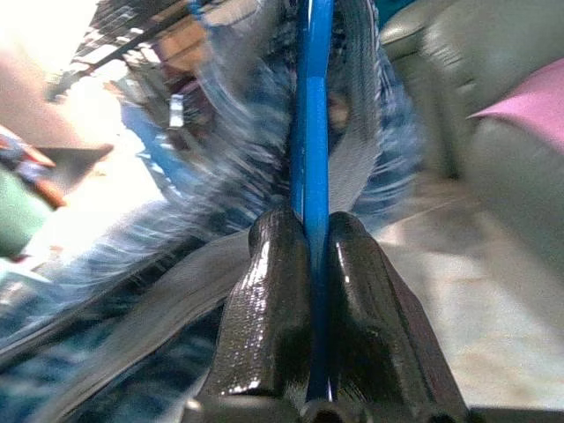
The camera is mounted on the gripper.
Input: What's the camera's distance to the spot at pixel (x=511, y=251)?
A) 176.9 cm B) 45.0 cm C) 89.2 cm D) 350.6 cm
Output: C)
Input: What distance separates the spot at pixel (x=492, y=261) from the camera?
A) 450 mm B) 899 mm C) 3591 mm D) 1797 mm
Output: B)
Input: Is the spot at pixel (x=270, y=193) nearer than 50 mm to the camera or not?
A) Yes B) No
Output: B)
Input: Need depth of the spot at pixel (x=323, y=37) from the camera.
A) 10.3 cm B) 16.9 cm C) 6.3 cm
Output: A)
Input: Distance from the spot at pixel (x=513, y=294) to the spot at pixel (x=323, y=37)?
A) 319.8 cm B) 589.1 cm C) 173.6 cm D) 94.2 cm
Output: D)
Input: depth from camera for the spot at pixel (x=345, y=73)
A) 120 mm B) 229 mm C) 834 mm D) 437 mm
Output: A)
